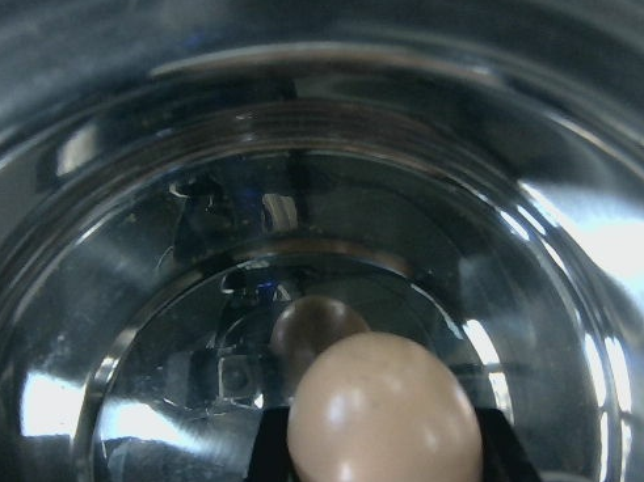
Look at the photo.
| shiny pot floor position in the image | [173, 343] |
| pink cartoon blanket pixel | not in frame |
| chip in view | no |
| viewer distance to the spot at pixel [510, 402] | 0.20 m |
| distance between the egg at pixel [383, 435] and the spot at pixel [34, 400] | 0.11 m |
